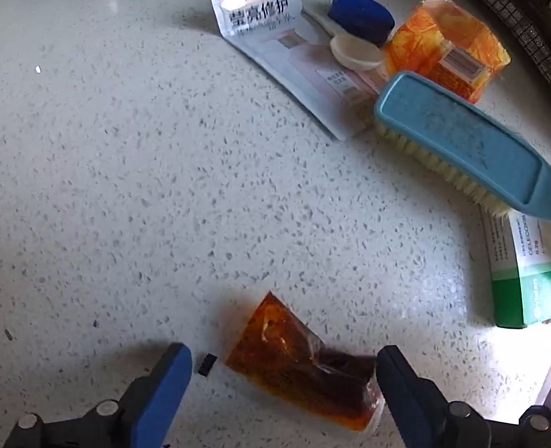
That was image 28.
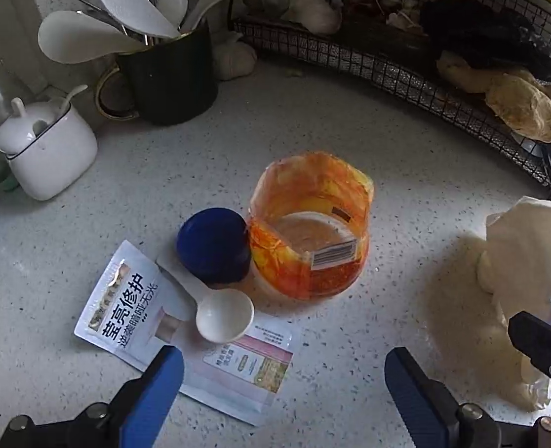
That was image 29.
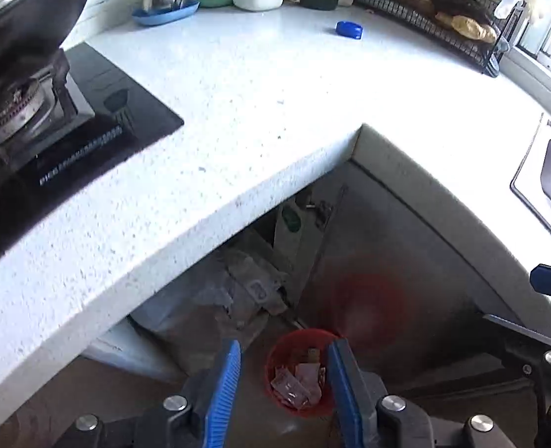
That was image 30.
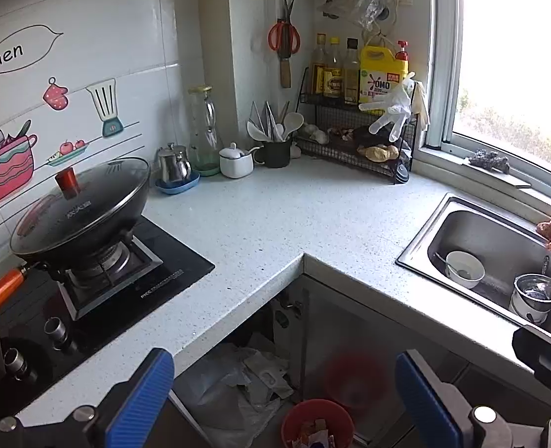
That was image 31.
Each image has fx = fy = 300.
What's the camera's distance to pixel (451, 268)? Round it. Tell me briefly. The image puts pixel (451, 268) at a depth of 29 inches.
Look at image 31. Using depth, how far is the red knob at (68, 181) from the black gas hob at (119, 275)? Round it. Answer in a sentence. From the red knob at (68, 181) to the black gas hob at (119, 275) it is 8 inches.
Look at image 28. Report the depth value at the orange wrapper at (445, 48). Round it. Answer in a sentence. The camera is separated from the orange wrapper at (445, 48) by 5 inches.
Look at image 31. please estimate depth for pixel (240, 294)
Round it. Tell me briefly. From the lens, pixel (240, 294) is about 19 inches away.
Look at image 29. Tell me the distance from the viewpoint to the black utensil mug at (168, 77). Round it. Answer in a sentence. The distance between the lens and the black utensil mug at (168, 77) is 9 inches.
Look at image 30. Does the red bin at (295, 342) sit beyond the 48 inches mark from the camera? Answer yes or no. no
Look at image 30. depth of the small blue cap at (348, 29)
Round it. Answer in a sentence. The range from the camera to the small blue cap at (348, 29) is 17 inches.
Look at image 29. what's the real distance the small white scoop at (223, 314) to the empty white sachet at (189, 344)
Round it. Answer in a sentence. The direct distance between the small white scoop at (223, 314) and the empty white sachet at (189, 344) works out to 1 inch.
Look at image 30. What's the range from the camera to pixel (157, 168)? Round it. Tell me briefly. The distance between the lens and pixel (157, 168) is 9 inches.
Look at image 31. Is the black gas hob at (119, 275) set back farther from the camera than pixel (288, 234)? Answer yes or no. no
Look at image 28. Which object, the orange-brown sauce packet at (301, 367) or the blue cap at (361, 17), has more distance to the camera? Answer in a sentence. Ranking the orange-brown sauce packet at (301, 367) and the blue cap at (361, 17) by depth, the farther comes out as the blue cap.
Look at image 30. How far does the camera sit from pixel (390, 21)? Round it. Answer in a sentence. Relative to the camera, pixel (390, 21) sits at a depth of 22 inches.
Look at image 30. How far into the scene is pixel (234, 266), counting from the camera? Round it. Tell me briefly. Pixel (234, 266) is at a depth of 26 inches.
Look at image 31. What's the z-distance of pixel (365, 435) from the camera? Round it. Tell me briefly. The camera sees pixel (365, 435) at a depth of 31 inches.
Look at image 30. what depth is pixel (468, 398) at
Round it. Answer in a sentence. As far as I can tell, pixel (468, 398) is 15 inches from the camera.
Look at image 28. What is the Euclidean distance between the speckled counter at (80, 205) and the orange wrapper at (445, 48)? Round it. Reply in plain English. Straight-line distance, the speckled counter at (80, 205) to the orange wrapper at (445, 48): 8 inches.
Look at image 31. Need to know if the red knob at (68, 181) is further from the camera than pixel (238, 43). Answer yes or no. no
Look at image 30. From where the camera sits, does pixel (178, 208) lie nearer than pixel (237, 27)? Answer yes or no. yes
